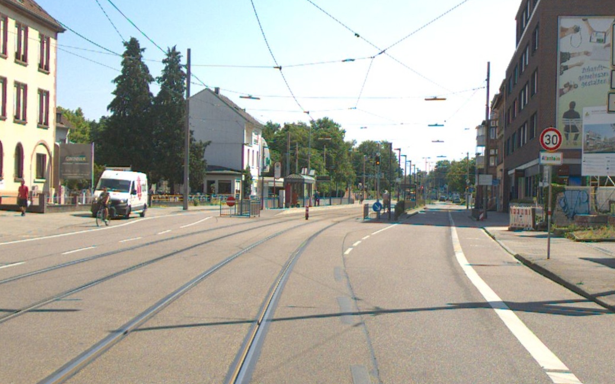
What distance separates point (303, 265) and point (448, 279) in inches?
150

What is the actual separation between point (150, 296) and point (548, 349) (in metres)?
6.42

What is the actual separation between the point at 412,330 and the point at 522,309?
3.09 meters

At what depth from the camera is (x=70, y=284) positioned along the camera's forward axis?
16.0 m

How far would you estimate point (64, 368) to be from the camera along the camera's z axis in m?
8.32

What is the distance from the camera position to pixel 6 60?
5631 cm

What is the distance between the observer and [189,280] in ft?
56.1

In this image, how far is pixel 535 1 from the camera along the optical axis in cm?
6912

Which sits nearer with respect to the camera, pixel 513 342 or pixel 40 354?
pixel 40 354

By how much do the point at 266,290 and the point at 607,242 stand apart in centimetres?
2125

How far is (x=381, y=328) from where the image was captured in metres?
11.1

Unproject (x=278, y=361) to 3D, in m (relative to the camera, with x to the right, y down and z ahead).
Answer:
(-0.27, 1.47, 8.78)

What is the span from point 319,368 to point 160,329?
292 cm

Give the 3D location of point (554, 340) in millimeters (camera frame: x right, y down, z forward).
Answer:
(2781, 1599, 10575)

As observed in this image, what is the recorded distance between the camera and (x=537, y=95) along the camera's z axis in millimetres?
63732

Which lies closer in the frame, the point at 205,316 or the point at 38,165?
the point at 205,316

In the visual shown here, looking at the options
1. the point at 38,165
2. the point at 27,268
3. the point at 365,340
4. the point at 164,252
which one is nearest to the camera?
the point at 365,340

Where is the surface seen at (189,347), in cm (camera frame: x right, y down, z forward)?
(-115, 146, 952)

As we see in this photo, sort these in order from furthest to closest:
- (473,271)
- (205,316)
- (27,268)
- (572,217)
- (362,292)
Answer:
(572,217)
(473,271)
(27,268)
(362,292)
(205,316)

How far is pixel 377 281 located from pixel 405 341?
7052mm

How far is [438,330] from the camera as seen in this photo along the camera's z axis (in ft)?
36.2

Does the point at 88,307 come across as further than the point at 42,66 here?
No

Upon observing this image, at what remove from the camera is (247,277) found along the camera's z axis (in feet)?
57.9
